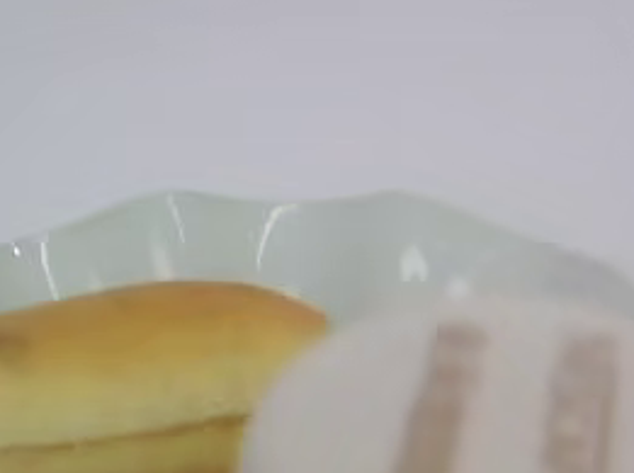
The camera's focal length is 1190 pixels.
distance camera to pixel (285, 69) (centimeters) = 58.1
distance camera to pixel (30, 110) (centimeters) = 54.5
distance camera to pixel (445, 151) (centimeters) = 49.4
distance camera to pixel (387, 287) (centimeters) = 33.2
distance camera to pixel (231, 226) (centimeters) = 34.8
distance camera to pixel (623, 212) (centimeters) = 44.1
